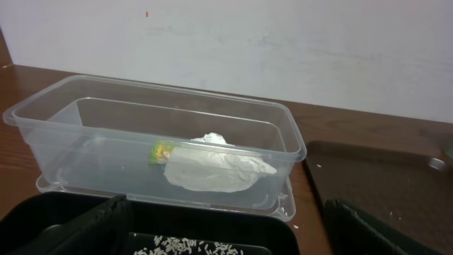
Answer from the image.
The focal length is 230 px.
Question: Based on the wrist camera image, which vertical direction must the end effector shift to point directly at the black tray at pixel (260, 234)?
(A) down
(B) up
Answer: (A) down

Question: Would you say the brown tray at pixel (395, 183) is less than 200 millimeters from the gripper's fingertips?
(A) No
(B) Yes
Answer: (A) No

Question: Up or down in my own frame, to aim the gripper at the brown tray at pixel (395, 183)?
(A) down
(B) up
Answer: (A) down

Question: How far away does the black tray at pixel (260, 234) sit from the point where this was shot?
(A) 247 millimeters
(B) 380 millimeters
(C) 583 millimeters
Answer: (A) 247 millimeters

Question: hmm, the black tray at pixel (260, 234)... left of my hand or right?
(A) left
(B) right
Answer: (B) right

